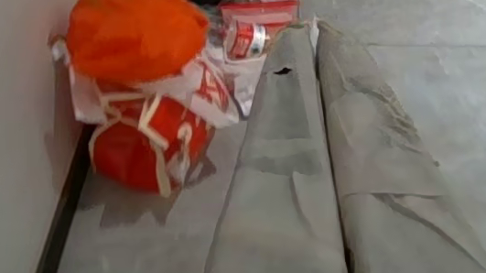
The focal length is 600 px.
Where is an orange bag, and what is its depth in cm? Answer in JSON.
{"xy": [135, 35], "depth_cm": 79.3}
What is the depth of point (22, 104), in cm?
78.0
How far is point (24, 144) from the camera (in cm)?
78.7
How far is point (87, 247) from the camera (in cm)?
90.5
